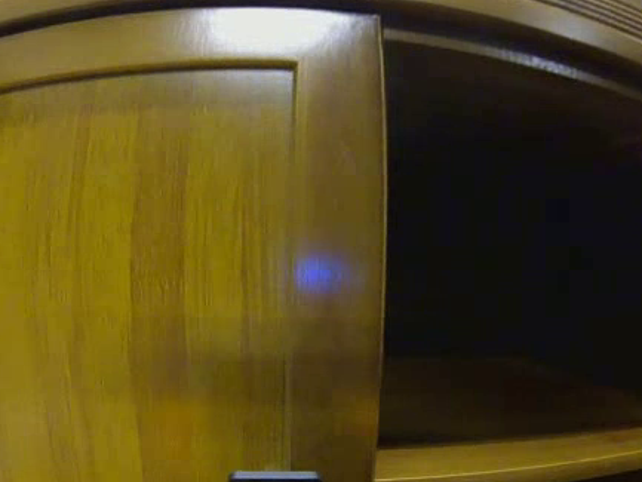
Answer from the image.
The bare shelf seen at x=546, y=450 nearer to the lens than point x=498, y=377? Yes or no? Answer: yes
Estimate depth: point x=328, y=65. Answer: The depth is 16 cm.
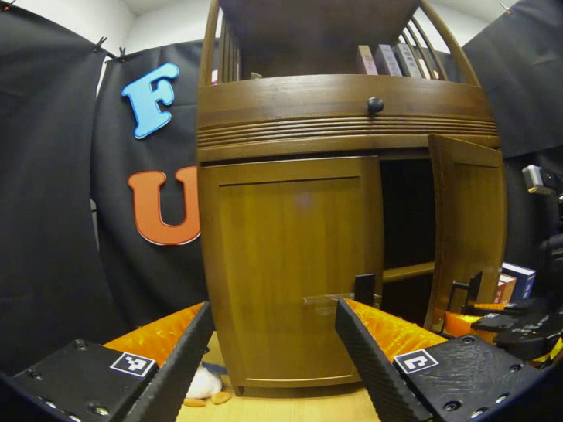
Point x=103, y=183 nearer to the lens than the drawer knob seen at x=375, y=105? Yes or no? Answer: no
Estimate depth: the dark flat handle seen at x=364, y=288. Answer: The depth is 34 cm.
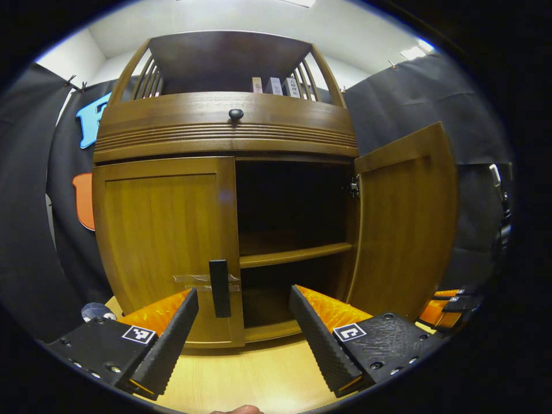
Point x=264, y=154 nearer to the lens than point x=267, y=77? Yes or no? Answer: yes
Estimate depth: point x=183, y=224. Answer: The depth is 27 cm.
